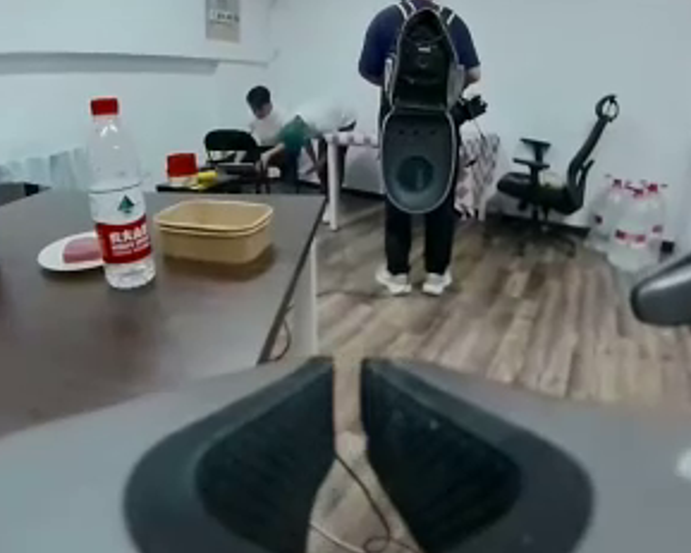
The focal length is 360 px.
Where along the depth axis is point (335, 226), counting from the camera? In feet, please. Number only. 9.5
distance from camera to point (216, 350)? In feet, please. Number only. 1.1
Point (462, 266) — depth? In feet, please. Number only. 7.3
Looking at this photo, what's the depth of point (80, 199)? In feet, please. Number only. 2.6
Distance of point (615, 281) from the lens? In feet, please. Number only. 6.4
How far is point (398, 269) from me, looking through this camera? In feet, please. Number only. 6.3
